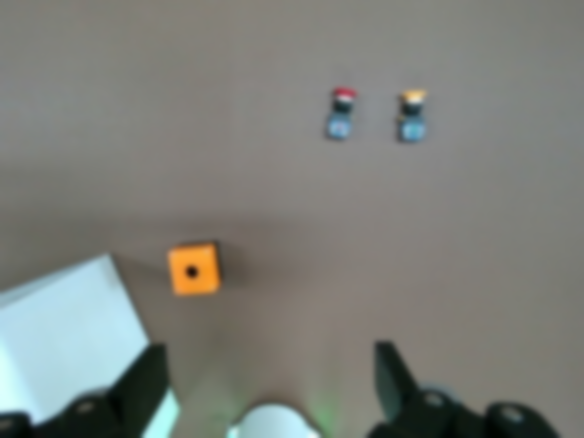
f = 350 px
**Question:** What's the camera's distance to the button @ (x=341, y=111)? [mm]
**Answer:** 584 mm.

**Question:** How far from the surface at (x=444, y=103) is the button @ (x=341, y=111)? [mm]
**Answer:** 177 mm.

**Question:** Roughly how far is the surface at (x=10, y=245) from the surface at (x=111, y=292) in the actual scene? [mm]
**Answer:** 236 mm.

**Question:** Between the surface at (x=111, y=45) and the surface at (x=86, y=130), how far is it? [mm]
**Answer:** 153 mm.

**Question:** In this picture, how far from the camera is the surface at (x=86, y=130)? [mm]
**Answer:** 626 mm.

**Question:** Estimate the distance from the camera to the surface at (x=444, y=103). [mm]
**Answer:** 593 mm.

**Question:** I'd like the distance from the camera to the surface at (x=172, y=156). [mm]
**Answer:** 629 mm.

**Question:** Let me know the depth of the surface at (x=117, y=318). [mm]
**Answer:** 620 mm.

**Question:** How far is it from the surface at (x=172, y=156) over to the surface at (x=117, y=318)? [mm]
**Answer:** 303 mm.

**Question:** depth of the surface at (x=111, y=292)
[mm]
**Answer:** 628 mm.

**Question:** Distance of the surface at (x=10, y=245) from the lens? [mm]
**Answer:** 670 mm.

